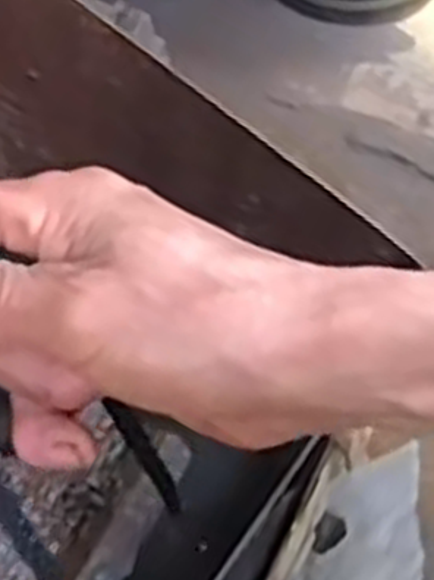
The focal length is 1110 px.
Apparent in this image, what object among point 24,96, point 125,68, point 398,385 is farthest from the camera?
point 24,96

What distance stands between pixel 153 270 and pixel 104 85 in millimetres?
244

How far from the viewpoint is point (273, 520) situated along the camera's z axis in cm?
51.6

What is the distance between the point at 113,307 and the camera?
0.998 ft

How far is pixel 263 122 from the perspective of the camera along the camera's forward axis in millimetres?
1690

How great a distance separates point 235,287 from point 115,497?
175 millimetres

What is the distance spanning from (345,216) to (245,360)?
0.197 m

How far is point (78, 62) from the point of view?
1.740ft

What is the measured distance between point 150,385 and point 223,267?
0.037m

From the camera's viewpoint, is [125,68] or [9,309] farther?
[125,68]

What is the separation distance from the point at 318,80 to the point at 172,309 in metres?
1.488

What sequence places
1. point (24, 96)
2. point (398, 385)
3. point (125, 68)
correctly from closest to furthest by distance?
point (398, 385), point (125, 68), point (24, 96)

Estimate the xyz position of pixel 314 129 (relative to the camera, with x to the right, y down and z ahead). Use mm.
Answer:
(149, -243, 1680)

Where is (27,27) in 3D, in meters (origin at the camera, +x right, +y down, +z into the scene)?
(-0.093, -0.127, 0.532)

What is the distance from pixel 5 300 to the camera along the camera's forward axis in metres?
0.313

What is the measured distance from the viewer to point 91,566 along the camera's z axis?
43.6 centimetres

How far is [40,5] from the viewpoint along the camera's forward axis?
1.687 feet

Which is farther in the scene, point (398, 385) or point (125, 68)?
point (125, 68)

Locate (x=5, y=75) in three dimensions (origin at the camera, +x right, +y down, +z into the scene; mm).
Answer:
(-111, -111, 574)

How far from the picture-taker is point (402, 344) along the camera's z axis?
1.000 feet

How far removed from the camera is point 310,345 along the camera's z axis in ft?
0.994

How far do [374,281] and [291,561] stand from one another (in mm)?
261
